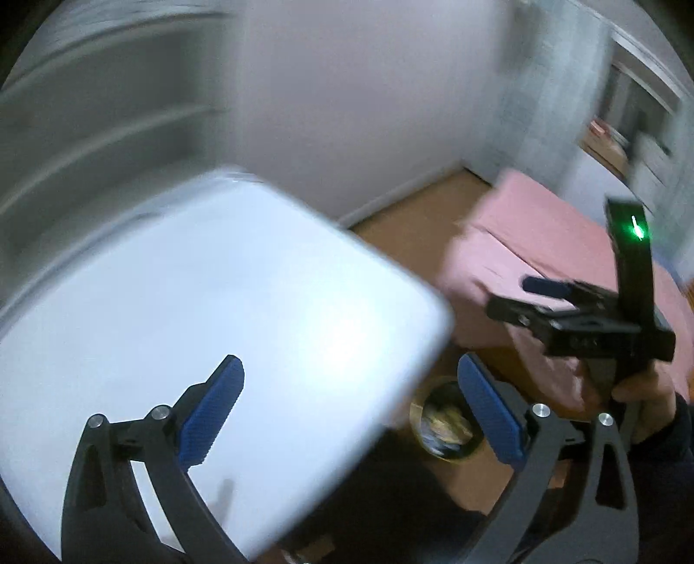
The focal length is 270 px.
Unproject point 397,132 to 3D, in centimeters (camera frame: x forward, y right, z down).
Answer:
(119.0, 24.9, -76.3)

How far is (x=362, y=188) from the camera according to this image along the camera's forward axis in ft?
4.172

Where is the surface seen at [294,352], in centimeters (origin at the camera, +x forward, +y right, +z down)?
(22.3, -4.7, 6.1)

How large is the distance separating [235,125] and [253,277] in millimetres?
539

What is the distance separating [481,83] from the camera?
1601mm

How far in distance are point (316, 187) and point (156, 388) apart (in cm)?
94.5

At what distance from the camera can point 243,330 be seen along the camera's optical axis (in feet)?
0.740

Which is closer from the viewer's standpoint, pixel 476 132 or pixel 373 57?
pixel 373 57

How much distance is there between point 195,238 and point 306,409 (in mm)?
242

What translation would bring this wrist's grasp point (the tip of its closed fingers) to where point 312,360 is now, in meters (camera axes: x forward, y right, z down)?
(0.090, -0.030, 0.032)

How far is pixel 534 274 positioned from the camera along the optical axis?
0.794 metres

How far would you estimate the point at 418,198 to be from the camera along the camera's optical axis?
6.118ft

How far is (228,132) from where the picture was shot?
0.565 meters

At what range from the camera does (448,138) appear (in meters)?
1.737

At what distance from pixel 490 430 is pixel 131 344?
0.278 meters

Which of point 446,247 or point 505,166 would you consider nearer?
point 446,247

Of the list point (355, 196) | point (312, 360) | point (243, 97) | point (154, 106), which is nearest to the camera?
point (312, 360)

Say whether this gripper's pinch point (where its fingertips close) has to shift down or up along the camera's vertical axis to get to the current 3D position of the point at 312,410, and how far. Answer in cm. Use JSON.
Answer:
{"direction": "down", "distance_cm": 6.6}

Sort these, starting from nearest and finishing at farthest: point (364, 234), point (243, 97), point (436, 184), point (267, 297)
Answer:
point (267, 297) → point (243, 97) → point (364, 234) → point (436, 184)

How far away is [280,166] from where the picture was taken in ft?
2.574

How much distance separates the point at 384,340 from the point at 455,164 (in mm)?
2565

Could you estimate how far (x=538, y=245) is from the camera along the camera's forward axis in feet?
3.044

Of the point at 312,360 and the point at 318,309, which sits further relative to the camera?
the point at 318,309

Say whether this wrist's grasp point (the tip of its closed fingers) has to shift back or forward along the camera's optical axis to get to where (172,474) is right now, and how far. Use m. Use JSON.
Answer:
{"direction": "back", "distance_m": 0.090}

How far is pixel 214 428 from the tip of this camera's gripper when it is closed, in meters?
0.074

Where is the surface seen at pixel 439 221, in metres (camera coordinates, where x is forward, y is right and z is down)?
(1.691, 0.612, -0.407)

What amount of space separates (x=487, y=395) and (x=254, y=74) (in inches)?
29.92
